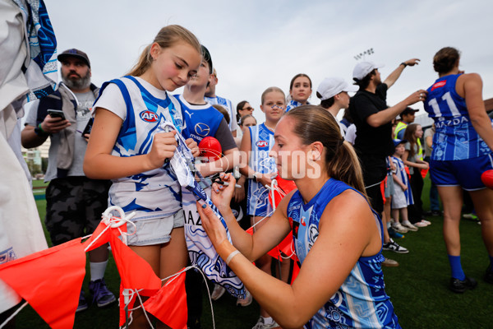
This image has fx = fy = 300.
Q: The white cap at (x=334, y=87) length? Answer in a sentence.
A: In the real world, the longest dimension of the white cap at (x=334, y=87) is about 0.29 m.
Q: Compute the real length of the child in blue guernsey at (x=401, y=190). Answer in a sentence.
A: The estimate for the length of the child in blue guernsey at (x=401, y=190) is 1.02 m.
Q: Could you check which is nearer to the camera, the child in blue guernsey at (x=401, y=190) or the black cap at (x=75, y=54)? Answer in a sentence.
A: Of the child in blue guernsey at (x=401, y=190) and the black cap at (x=75, y=54), the shallower in depth is the black cap.
